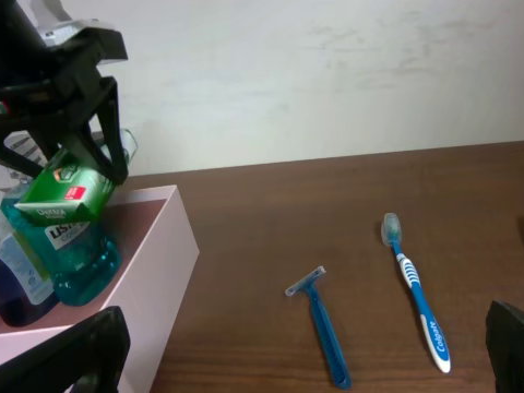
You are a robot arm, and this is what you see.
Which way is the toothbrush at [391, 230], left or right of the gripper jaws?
Confirmed: right.
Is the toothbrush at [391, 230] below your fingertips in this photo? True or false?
False.
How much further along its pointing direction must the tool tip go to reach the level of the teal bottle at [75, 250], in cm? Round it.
Close to 23 cm.
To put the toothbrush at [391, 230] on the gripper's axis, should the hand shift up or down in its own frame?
The gripper should go down.
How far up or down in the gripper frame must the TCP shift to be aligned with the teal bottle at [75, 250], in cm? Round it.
The gripper should go 13 cm down.
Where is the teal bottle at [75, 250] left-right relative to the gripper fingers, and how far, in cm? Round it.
22 cm to the left.
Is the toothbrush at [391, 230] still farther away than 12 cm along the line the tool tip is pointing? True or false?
True
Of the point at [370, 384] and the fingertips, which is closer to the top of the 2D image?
The fingertips are closer to the top edge than the point at [370, 384].
